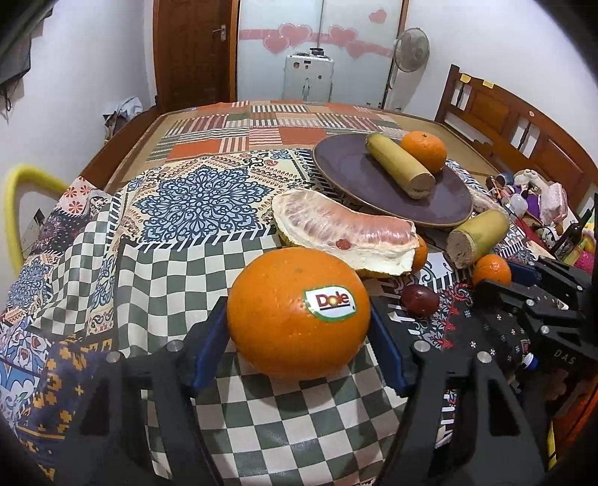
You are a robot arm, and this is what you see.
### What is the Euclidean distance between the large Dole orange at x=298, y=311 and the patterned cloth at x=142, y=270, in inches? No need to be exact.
About 5 inches, straight-line.

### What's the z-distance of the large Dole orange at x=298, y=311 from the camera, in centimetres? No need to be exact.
About 8 centimetres from the camera.

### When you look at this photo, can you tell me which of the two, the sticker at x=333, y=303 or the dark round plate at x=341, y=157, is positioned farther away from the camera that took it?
The dark round plate is deeper.

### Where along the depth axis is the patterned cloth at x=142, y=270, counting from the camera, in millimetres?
Maybe 143 millimetres.

